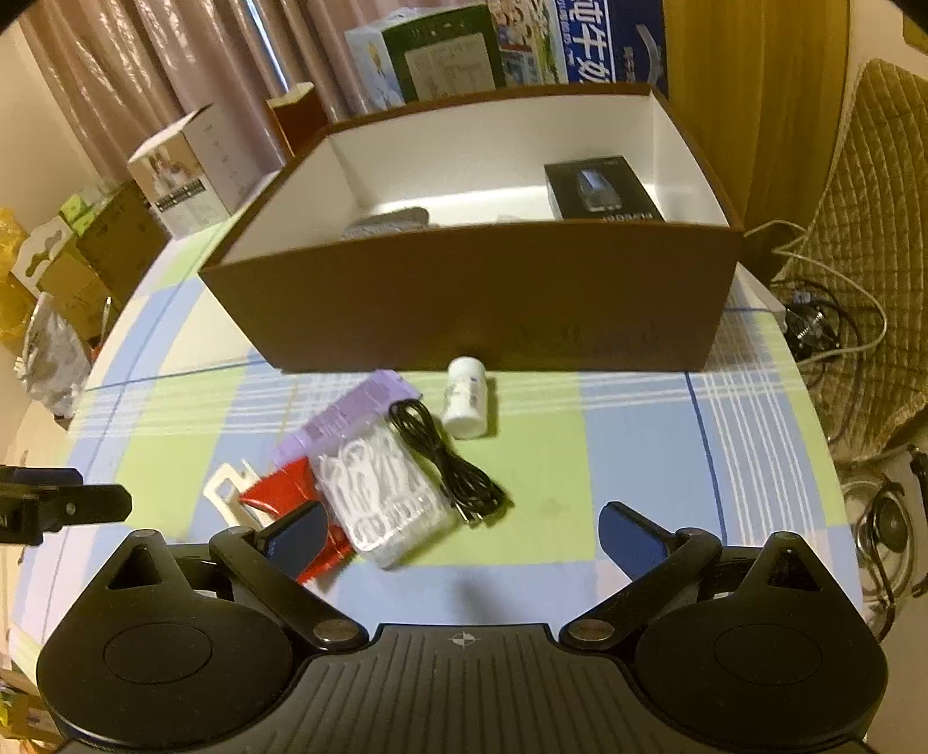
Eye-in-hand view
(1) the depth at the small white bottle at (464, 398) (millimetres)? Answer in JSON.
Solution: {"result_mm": 262}
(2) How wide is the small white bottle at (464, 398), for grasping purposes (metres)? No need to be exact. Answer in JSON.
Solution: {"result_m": 0.03}
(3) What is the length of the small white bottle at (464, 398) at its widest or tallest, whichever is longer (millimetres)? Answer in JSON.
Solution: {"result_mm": 54}
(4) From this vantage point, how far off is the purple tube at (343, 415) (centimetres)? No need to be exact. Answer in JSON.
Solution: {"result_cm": 28}
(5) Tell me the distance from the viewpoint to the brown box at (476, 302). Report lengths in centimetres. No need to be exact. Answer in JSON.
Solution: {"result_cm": 24}
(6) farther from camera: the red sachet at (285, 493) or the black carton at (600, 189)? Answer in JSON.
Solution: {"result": "black carton"}
